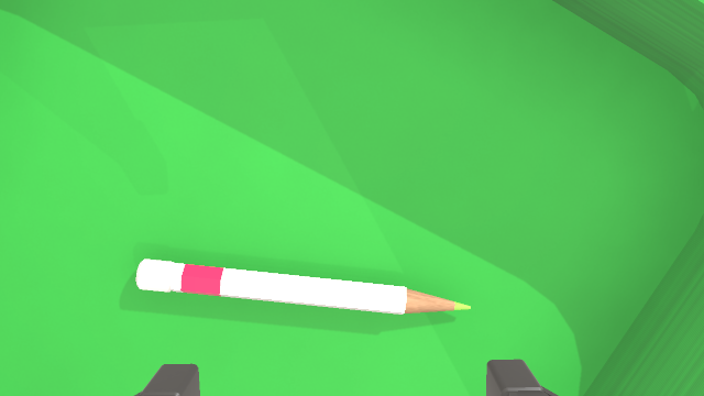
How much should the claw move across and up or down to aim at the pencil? About 0.02 m left and 0.01 m up.
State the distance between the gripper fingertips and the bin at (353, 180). It's 0.07 m.
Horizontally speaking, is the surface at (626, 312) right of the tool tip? Yes.
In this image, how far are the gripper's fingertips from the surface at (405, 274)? About 0.07 m from the surface at (405, 274).
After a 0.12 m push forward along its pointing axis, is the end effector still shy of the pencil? No.
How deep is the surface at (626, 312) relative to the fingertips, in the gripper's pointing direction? That'd be 0.07 m.
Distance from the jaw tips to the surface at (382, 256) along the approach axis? About 0.06 m along the axis.
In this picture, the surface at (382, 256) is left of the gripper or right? The answer is right.
